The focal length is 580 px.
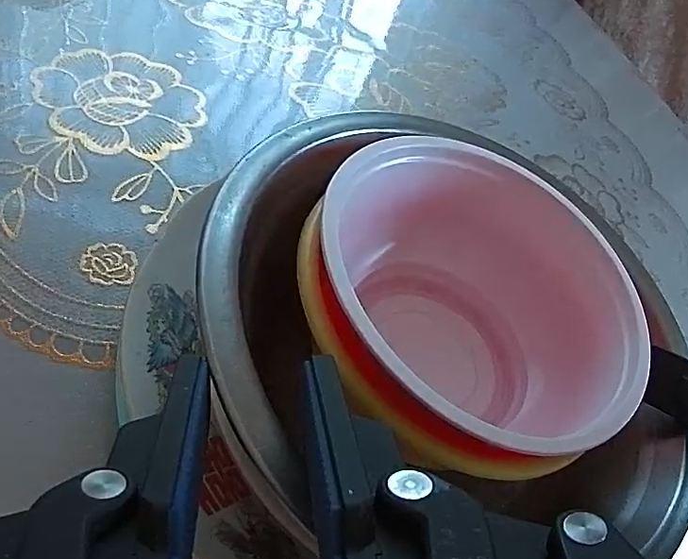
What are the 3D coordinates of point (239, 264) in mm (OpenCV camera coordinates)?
(-26, -3, 142)

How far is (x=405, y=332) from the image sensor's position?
184 millimetres

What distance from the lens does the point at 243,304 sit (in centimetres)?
14.0

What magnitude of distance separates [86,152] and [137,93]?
54mm

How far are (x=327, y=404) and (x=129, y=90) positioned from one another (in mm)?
230

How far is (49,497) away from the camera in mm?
71

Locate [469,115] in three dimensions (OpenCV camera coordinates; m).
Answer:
(0.090, -0.111, 0.387)

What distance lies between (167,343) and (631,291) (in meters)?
0.147

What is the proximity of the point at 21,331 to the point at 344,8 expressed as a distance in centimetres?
36.4

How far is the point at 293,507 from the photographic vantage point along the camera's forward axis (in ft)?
0.365

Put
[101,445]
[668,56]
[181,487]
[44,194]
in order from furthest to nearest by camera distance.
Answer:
[668,56] > [44,194] > [101,445] > [181,487]

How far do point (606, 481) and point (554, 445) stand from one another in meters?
0.052

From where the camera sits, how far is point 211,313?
0.130 metres

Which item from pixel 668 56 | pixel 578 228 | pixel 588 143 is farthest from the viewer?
pixel 668 56

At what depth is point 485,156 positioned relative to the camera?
185 millimetres

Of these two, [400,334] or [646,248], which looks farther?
[646,248]

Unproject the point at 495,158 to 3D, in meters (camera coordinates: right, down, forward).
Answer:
(0.051, -0.039, 0.186)

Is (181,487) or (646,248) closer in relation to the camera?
(181,487)

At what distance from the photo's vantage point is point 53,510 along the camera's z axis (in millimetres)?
69

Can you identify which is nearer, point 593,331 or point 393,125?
point 593,331

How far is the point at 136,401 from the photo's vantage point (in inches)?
5.40

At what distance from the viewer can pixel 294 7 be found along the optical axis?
0.397m

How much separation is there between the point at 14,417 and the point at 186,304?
0.067 metres
